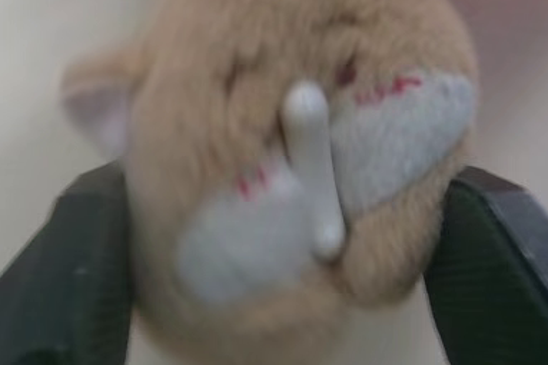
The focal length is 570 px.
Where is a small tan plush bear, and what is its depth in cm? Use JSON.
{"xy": [286, 125], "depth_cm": 7.8}
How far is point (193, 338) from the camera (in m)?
0.082
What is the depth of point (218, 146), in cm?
7.6
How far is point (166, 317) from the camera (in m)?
0.082
